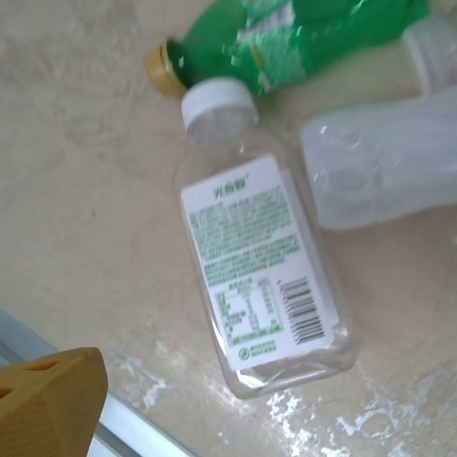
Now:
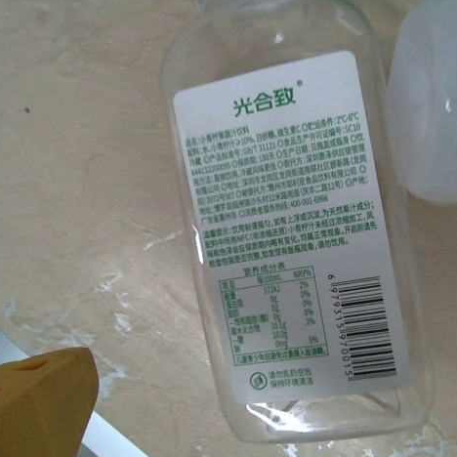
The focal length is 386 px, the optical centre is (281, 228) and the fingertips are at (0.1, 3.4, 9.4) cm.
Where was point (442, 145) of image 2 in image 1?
[322, 197]
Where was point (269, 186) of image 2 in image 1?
[237, 234]
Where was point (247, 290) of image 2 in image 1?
[232, 298]
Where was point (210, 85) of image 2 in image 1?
[200, 182]
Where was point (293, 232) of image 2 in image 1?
[254, 259]
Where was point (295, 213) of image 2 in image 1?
[254, 247]
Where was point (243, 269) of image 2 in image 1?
[228, 285]
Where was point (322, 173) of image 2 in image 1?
[266, 222]
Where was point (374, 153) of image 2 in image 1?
[292, 207]
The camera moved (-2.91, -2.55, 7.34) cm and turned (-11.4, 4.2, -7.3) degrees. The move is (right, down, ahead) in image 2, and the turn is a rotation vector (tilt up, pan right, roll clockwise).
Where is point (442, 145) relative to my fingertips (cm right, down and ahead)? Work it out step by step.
In image 1: (322, 197)
Lens distortion: small
Without the rotation = (322, 197) rotated by (11.4, -4.2, 7.3) degrees = (303, 122)
Parallax in x = 303 − 442 = -139 px
Pixels from centre = 303 − 281 = 22 px
Depth = (focal length × move right − pixels from centre × move ahead) ÷ parallax = (386 × (-2.91) − 22 × 7.34) ÷ (-139) = (-1123.26 − 161.48) ÷ (-139) = -1284.74 ÷ (-139) = 9.2 cm
Right of the camera = (x − centre x) × depth ÷ focal length = (442 − 281) × 9.2 ÷ 386 = 3.8 cm
Down from the camera = (y − centre y) × depth ÷ focal length = (145 − 228) × 9.2 ÷ 386 = -2.0 cm
From the fingertips = (right, down, depth) − fingertips = (3.8, -2.0, 9.2) − (0.1, 3.4, 9.4) = (3.7, -5.4, -0.2) cm
Would the fingertips close on that exact spot? no
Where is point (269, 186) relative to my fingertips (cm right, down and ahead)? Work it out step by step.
In image 1: (237, 234)
Lens distortion: small
Without the rotation = (237, 234) rotated by (11.4, -4.2, 7.3) degrees = (212, 148)
Parallax in x = 212 − 269 = -57 px
Pixels from centre = 212 − 281 = -69 px
Depth = (focal length × move right − pixels from centre × move ahead) ÷ parallax = (386 × (-2.91) − (-69) × 7.34) ÷ (-57) = (-1123.26 − (-506.46)) ÷ (-57) = -616.8 ÷ (-57) = 10.8 cm
Right of the camera = (x − centre x) × depth ÷ focal length = (269 − 281) × 10.8 ÷ 386 = -0.3 cm
Down from the camera = (y − centre y) × depth ÷ focal length = (186 − 228) × 10.8 ÷ 386 = -1.2 cm
From the fingertips = (right, down, depth) − fingertips = (-0.3, -1.2, 10.8) − (0.1, 3.4, 9.4) = (-0.4, -4.6, 1.4) cm
Would the fingertips close on that exact spot? no
